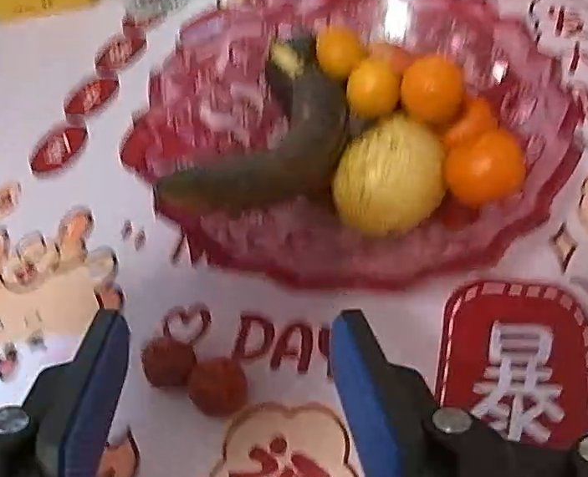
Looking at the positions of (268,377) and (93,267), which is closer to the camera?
(268,377)

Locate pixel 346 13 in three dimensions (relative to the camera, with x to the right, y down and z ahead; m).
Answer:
(0.045, -0.176, 0.376)

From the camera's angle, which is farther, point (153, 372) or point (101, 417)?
point (153, 372)

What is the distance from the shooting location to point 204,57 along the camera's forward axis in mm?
350

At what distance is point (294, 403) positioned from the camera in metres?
0.269

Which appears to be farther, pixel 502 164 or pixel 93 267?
pixel 93 267

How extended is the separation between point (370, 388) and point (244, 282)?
223 mm

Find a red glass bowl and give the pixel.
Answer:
(544, 181)

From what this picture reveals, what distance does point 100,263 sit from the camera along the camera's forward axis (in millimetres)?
336

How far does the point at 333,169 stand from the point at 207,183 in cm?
7.1

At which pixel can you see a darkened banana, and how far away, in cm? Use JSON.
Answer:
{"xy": [304, 154], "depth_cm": 26.7}

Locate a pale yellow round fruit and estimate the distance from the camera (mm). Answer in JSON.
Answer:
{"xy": [386, 173], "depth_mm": 265}

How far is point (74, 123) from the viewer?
0.426m

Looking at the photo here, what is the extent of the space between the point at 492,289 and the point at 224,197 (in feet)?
0.540

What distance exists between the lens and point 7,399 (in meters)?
0.284

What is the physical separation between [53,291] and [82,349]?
258 millimetres

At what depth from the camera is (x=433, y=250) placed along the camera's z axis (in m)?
0.254

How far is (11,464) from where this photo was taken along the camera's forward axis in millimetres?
67

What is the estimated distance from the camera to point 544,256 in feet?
0.959

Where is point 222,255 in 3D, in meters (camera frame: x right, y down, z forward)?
(-0.034, 0.008, 0.244)
